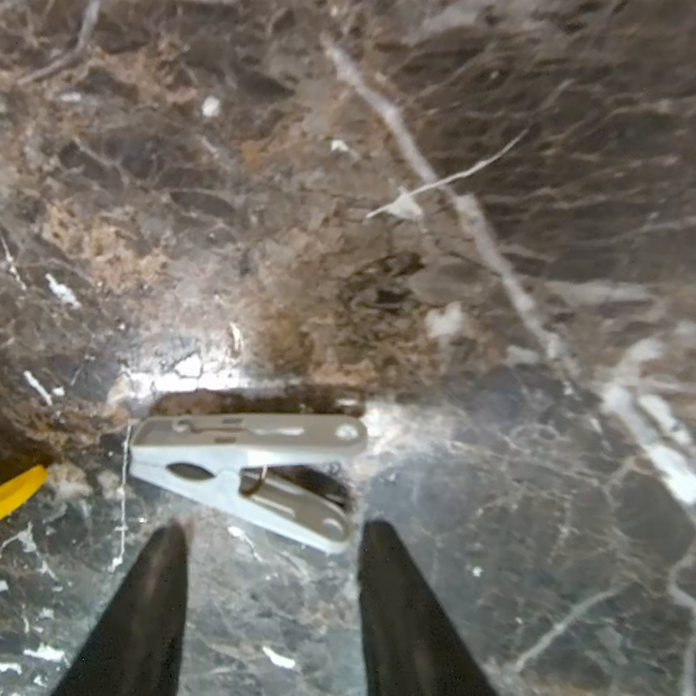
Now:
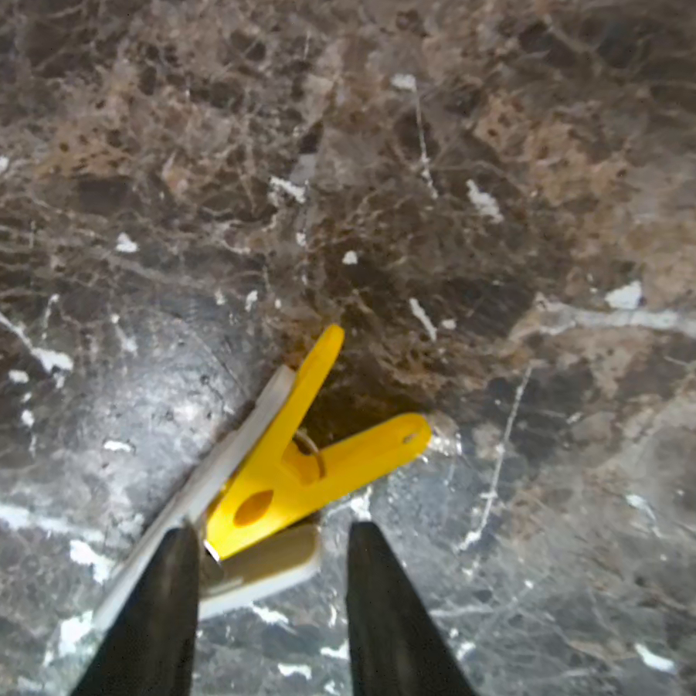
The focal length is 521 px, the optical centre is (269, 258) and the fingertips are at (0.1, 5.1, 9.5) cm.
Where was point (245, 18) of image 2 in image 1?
out of view
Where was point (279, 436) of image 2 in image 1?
out of view
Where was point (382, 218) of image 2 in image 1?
out of view
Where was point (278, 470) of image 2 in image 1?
out of view
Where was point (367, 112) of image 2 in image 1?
out of view
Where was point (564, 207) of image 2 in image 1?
[125, 294]
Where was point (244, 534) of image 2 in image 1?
out of view
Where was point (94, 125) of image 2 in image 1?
out of view
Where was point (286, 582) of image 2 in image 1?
out of view
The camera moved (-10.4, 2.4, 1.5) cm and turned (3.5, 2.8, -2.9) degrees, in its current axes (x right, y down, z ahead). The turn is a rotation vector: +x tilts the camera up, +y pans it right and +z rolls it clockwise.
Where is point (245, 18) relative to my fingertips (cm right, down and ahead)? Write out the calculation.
Match in image 1: out of view, so can't triangulate
Depth: about 10.9 cm
Right of the camera: about -0.5 cm
Down from the camera: about -4.7 cm
From the fingertips = (right, down, depth) - fingertips = (-0.5, -4.7, 10.9) - (0.1, 5.1, 9.5) = (-0.6, -9.8, 1.4) cm
Between the fingers? no
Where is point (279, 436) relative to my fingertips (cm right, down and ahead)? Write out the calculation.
Match in image 1: out of view, so can't triangulate
Depth: about 11.2 cm
Right of the camera: about 0.2 cm
Down from the camera: about 3.6 cm
From the fingertips = (right, down, depth) - fingertips = (0.2, 3.6, 11.2) - (0.1, 5.1, 9.5) = (0.1, -1.5, 1.7) cm
Between the fingers? no
